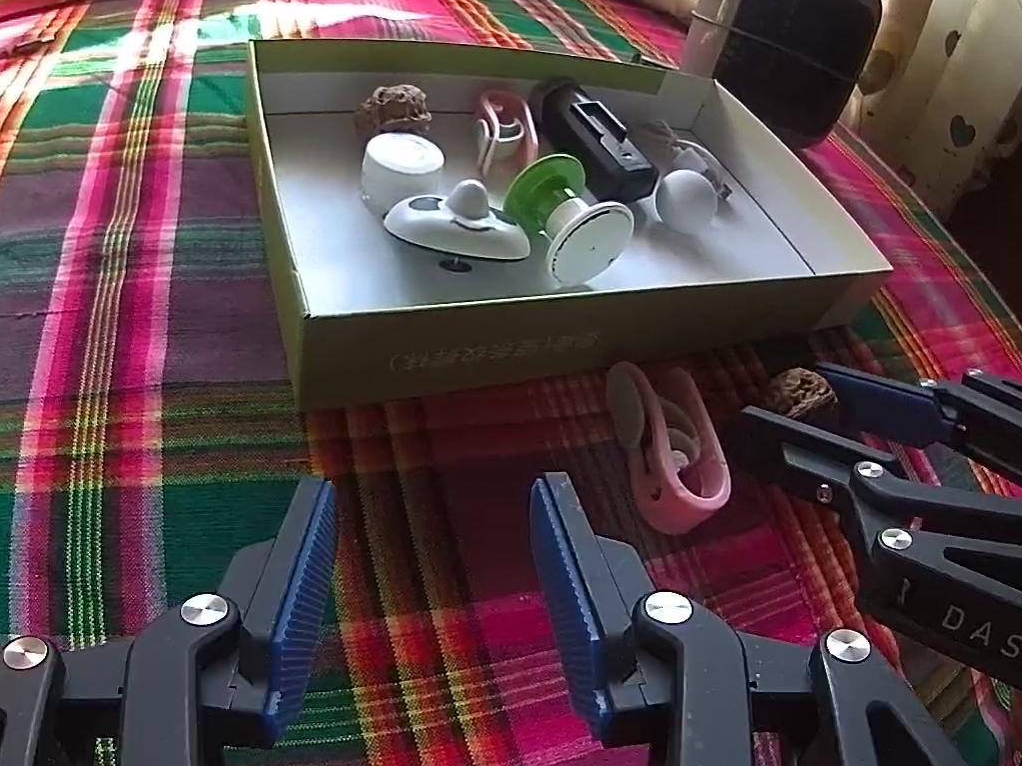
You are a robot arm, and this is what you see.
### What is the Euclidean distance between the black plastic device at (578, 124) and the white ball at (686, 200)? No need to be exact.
~6 cm

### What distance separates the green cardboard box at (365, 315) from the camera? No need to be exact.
~13 cm

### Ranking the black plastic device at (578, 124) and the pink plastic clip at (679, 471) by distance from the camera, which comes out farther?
the black plastic device

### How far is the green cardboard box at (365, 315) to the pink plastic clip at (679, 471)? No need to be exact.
~9 cm

